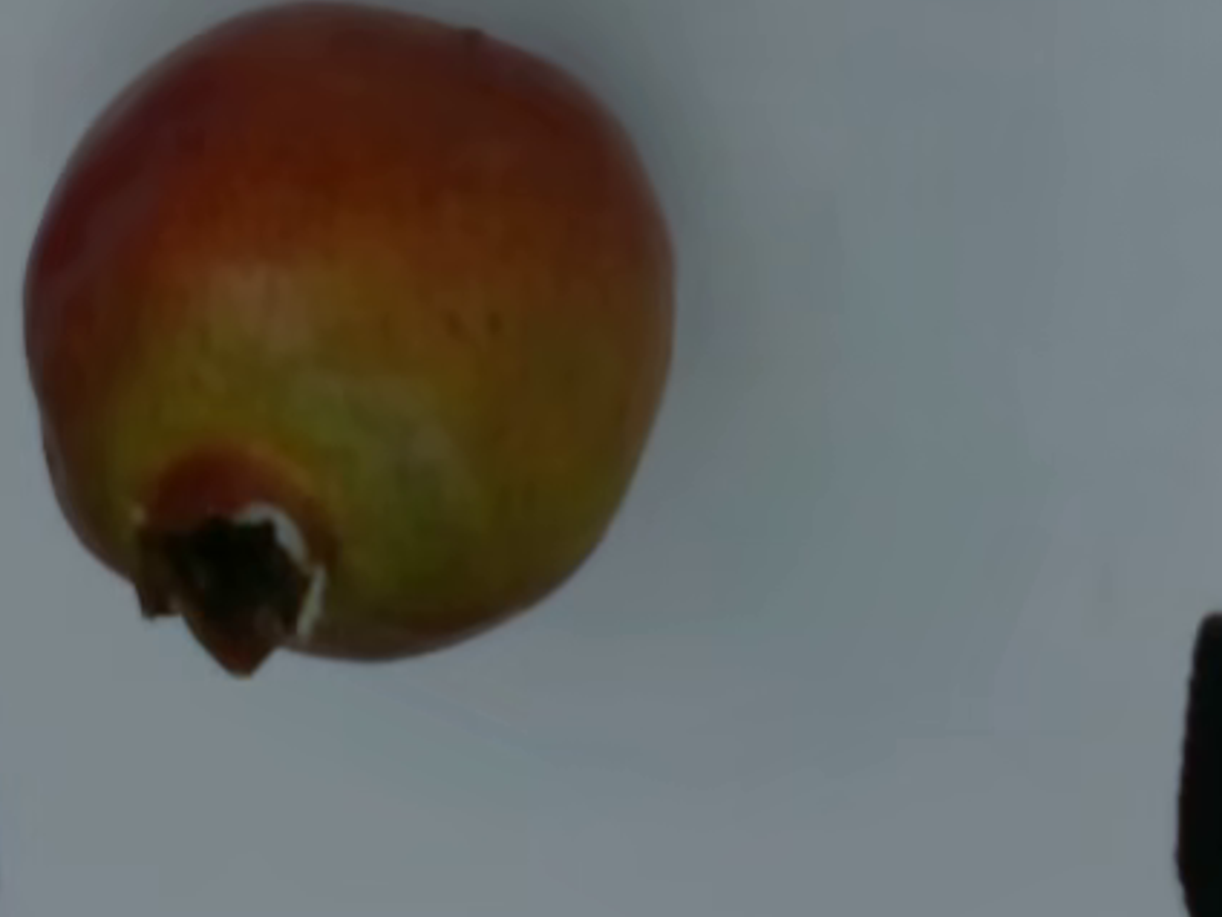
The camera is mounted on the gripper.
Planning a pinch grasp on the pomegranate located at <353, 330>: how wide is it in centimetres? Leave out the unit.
7.4
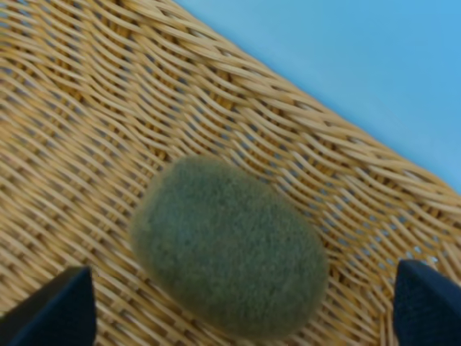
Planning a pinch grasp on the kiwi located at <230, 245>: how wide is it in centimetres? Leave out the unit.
7.4
